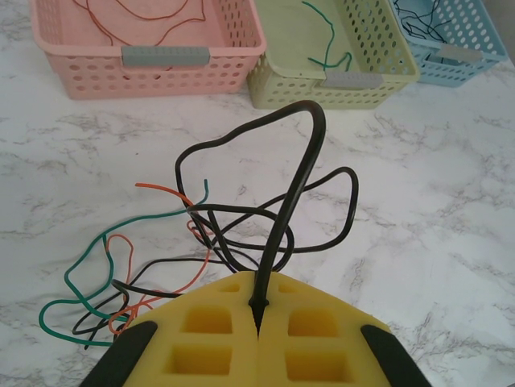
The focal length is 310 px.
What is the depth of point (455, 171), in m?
0.471
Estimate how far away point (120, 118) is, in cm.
33.9
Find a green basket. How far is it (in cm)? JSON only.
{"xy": [283, 78], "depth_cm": 34.2}
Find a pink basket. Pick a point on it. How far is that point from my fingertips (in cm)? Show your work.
Where the fingertips would meet: pixel (259, 291), depth ≈ 9.5 cm
Pink basket: pixel (208, 56), depth ≈ 30.1 cm
Forward = object depth - fingertip depth = 30.1 - 9.5 = 20.6 cm
Right of the fingertips ≈ -4.7 cm
Down from the fingertips ≈ -16.0 cm
Distance = √(forward² + right² + down²) = √(20.6² + (-4.7)² + (-16.0)²) = 26.5 cm
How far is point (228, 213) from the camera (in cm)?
33.8
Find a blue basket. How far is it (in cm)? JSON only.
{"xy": [471, 35], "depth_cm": 53.0}
